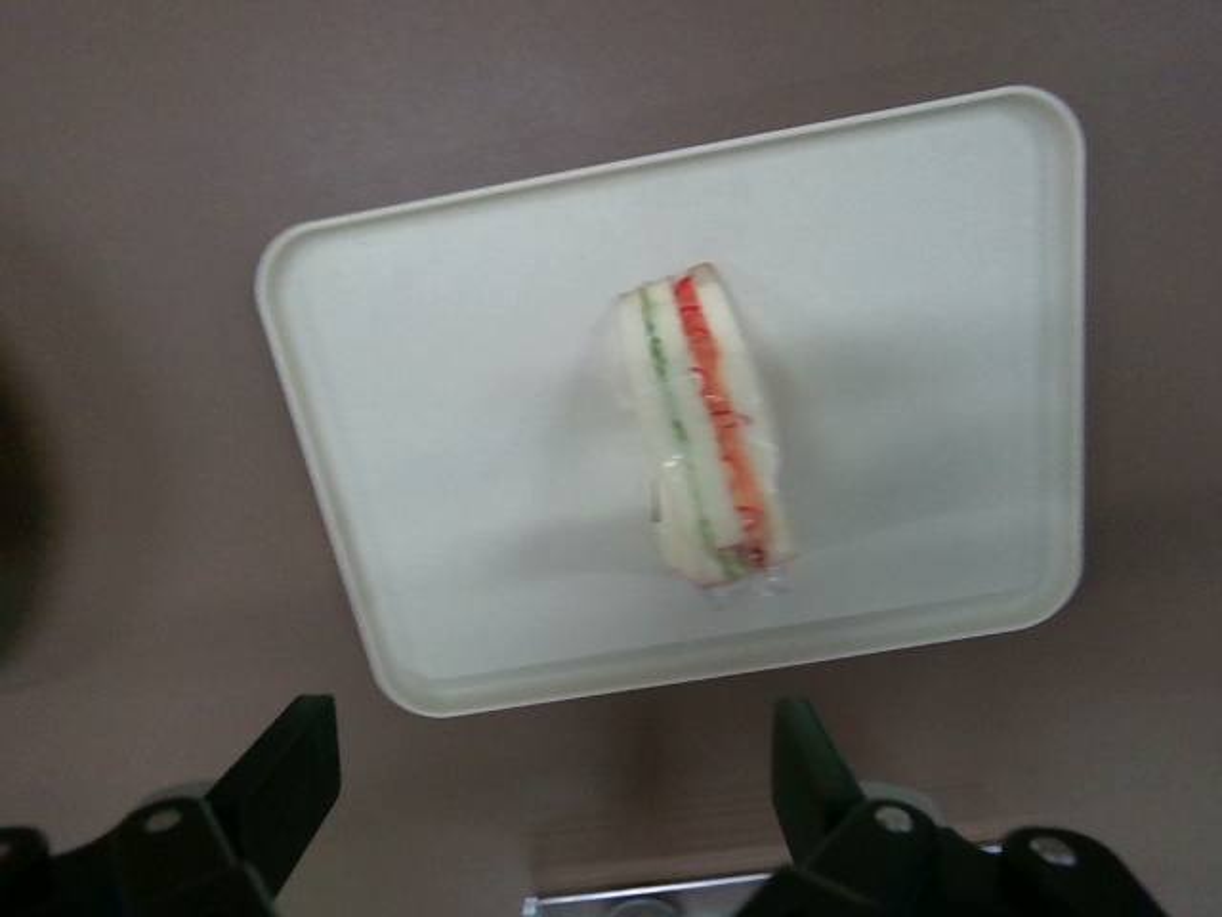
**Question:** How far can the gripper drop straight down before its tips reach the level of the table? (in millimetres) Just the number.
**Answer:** 221

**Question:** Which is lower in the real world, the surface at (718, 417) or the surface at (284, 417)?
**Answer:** surface at (284, 417)

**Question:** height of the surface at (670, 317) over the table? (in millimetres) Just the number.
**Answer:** 18

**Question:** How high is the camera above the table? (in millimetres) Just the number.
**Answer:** 361

